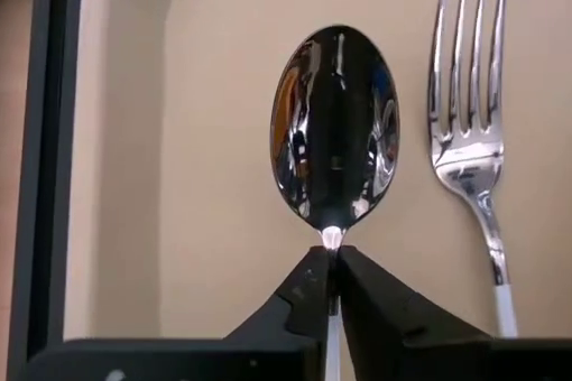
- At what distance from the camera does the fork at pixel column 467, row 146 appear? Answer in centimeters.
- I'd say 15.4 cm.
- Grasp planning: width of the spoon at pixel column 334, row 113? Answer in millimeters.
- Maybe 38 mm.
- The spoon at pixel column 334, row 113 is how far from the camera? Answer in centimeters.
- The depth is 10.1 cm.
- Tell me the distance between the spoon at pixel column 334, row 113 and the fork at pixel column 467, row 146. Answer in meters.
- Best guess: 0.081 m.
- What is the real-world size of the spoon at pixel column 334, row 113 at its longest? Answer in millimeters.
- Probably 67 mm.
